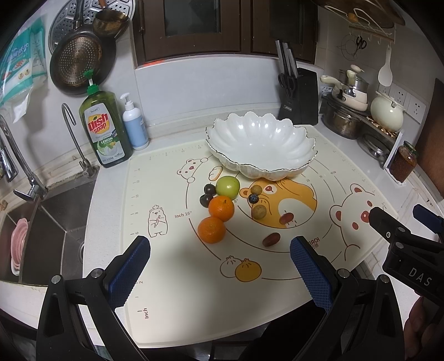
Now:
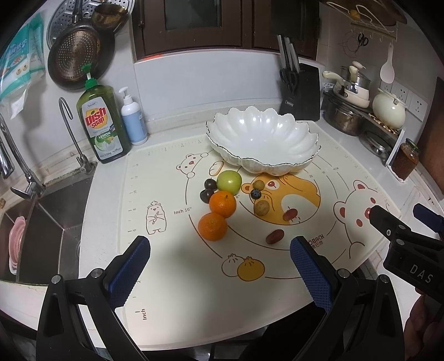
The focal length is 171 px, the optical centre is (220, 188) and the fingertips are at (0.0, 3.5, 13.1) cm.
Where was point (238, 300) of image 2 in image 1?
[236, 300]
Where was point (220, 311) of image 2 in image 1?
[219, 311]
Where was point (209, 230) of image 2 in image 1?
[208, 233]
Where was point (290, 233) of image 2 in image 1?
[286, 236]
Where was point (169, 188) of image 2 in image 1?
[170, 192]
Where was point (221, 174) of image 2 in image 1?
[220, 179]
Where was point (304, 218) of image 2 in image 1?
[300, 221]
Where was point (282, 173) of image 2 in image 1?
[279, 178]
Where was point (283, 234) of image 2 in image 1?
[279, 237]
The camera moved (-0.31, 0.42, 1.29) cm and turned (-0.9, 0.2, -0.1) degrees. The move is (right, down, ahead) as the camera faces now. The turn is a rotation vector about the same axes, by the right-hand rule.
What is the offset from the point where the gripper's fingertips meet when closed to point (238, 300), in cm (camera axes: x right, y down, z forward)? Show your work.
Same point in image 1: (236, 300)
Lens distortion: too large to triangulate
Depth ≈ 20.5 cm
Right of the camera ≈ 2.6 cm
Down from the camera ≈ 15.9 cm
Offset = (right, down, depth) − fingertips = (2.6, 15.9, 20.5) − (0.0, 3.5, 13.1) = (2.6, 12.4, 7.4) cm
If I closed now, would that point be between the fingertips? no
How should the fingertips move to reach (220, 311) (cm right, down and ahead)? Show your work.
Same point in image 1: (219, 311)
Lens distortion: too large to triangulate
Depth ≈ 19.5 cm
Right of the camera ≈ 0.1 cm
Down from the camera ≈ 17.3 cm
Offset = (right, down, depth) − fingertips = (0.1, 17.3, 19.5) − (0.0, 3.5, 13.1) = (0.1, 13.8, 6.4) cm
If I closed now, would that point be between the fingertips? no
